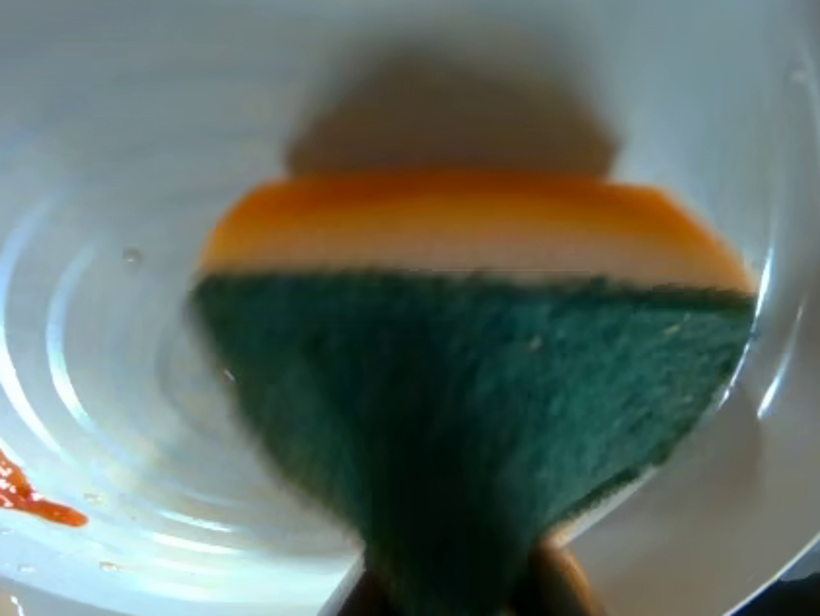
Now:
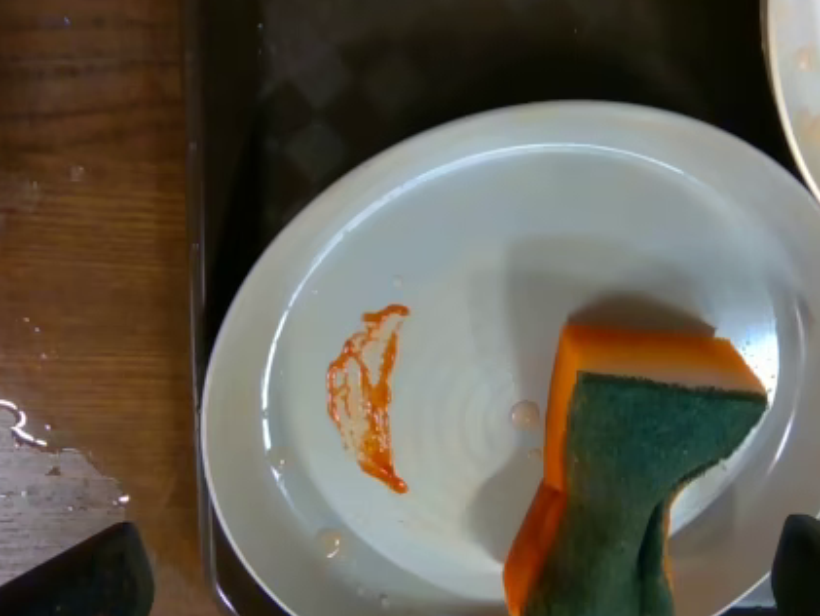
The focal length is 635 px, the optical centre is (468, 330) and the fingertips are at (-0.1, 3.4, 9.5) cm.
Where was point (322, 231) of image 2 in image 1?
out of view
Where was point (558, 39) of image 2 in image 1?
out of view
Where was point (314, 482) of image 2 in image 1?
out of view
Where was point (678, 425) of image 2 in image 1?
[498, 393]
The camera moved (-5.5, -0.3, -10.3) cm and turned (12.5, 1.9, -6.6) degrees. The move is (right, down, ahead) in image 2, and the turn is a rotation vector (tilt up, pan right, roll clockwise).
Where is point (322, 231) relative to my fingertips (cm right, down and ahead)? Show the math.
Match in image 1: out of view, so can't triangulate
Depth: about 16.0 cm
Right of the camera = (x - centre x) * depth / focal length = (322 - 468) * 16.0 / 635 = -3.7 cm
Down from the camera = (y - centre y) * depth / focal length = (231 - 330) * 16.0 / 635 = -2.5 cm
Offset = (right, down, depth) - fingertips = (-3.7, -2.5, 16.0) - (-0.1, 3.4, 9.5) = (-3.6, -5.9, 6.5) cm
If I closed now, would that point be between the fingertips? no
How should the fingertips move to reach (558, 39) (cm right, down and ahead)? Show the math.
Match in image 1: out of view, so can't triangulate
Depth: about 15.4 cm
Right of the camera = (x - centre x) * depth / focal length = (558 - 468) * 15.4 / 635 = 2.2 cm
Down from the camera = (y - centre y) * depth / focal length = (39 - 330) * 15.4 / 635 = -7.1 cm
Offset = (right, down, depth) - fingertips = (2.2, -7.1, 15.4) - (-0.1, 3.4, 9.5) = (2.3, -10.5, 5.9) cm
If I closed now, would that point be between the fingertips? no
